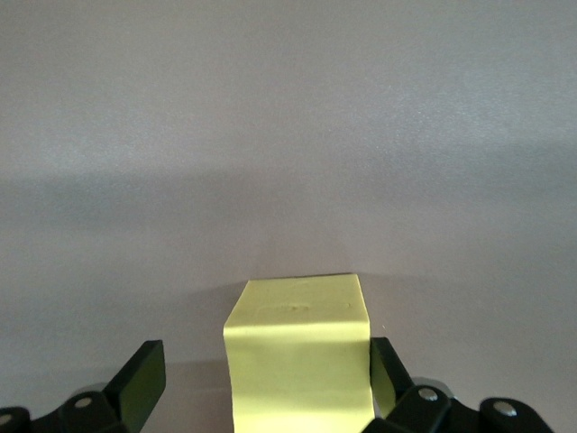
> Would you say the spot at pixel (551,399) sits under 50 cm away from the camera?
yep
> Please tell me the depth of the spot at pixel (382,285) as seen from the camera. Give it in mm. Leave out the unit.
202
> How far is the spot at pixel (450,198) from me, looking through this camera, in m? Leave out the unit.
0.193
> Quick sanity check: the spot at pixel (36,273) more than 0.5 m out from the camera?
nope
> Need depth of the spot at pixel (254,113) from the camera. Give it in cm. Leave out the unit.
18.7
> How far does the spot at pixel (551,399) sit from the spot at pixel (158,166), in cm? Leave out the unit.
27.3
